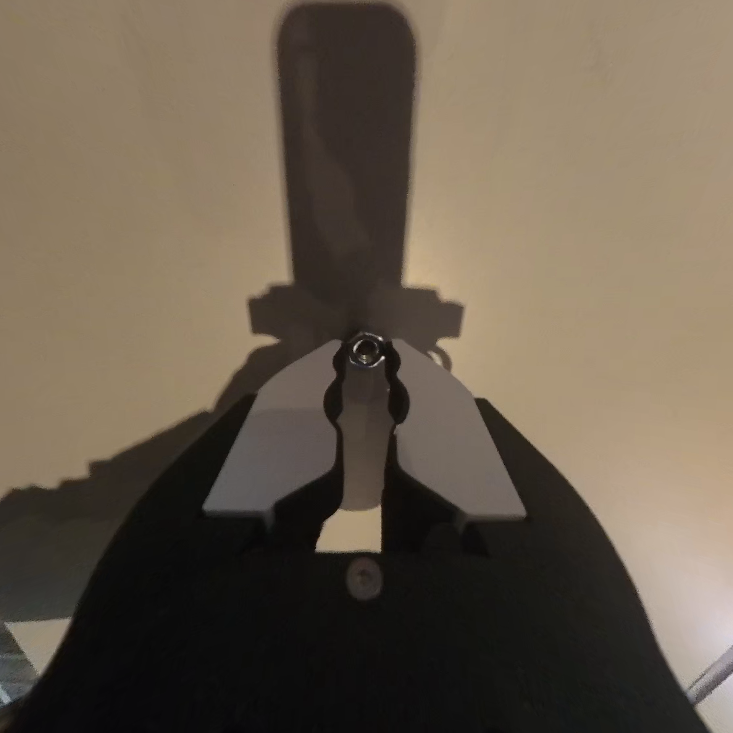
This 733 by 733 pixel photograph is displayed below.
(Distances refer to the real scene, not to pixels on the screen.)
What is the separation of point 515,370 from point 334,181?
4.66 inches

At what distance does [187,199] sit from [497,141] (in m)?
0.121

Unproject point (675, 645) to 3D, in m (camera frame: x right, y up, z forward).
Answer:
(0.254, -0.229, 0.253)

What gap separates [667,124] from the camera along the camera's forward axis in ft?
0.368

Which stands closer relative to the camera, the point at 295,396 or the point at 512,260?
the point at 295,396

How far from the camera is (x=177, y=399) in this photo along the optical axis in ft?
0.514

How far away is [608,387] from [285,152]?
0.599 feet

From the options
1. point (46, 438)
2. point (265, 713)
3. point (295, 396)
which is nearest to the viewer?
point (265, 713)

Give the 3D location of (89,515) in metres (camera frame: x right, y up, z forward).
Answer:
(-0.169, -0.091, 0.188)

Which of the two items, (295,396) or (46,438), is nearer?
(295,396)

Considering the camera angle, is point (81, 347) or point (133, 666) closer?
point (133, 666)

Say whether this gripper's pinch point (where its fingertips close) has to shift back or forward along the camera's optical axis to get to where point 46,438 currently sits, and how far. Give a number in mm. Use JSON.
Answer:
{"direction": "forward", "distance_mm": 21}

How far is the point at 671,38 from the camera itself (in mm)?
103

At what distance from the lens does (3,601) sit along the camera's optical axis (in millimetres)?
221

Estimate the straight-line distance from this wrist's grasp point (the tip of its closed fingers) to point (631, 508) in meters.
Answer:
0.196

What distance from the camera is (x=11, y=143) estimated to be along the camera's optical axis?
11.3 cm

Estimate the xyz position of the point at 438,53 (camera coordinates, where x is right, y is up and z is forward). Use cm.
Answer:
(2.4, 10.6, 10.4)

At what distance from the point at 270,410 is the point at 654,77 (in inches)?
6.76

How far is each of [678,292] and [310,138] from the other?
0.169 metres

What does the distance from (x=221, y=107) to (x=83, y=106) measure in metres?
0.049

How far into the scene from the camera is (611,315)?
5.56 inches

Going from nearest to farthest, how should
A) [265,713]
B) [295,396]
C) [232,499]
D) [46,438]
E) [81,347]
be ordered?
[265,713]
[232,499]
[295,396]
[81,347]
[46,438]

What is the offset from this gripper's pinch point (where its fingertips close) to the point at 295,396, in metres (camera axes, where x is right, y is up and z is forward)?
(-0.022, -0.018, -0.050)

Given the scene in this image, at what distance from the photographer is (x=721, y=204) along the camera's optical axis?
12.3cm

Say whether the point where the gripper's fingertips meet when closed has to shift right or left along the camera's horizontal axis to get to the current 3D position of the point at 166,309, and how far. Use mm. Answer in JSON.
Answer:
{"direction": "left", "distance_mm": 90}

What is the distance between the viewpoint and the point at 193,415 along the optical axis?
0.161m

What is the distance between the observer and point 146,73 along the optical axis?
0.105 meters
